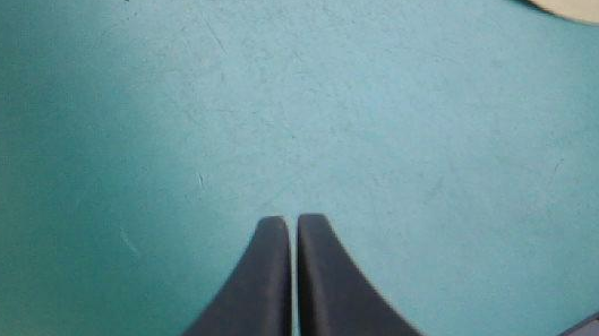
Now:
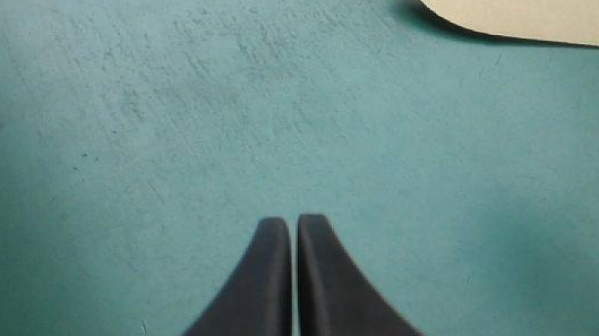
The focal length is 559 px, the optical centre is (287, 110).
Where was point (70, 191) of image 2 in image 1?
[121, 26]
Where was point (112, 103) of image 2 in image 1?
out of view
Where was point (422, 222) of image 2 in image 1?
[514, 99]
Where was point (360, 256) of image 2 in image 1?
[438, 130]
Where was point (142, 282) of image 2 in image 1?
[198, 133]
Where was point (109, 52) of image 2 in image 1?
out of view
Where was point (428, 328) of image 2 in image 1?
[504, 214]
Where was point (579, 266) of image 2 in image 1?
out of view
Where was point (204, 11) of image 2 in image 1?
out of view
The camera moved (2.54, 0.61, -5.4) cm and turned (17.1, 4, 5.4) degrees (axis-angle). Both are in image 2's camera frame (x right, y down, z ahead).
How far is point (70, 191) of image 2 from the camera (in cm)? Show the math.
Match in image 1: (121, 26)
Lens distortion: small
With the camera's turn undone = (121, 26) rotated by (-17.1, -4, -5.4) degrees = (77, 212)
Shift in y = 212 - 191 = 21 px
Pixels from centre = 212 - 110 = 102 px
Depth = (focal length · move down - pixels from centre · move ahead) / shift = (559 · 0.61 - 102 · (-5.4)) / 21 = (340.99 - (-550.8)) / 21 = 891.79 / 21 = 42.5 cm
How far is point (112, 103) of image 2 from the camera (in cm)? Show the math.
Match in image 1: out of view, so can't triangulate
Depth ≈ 47.7 cm
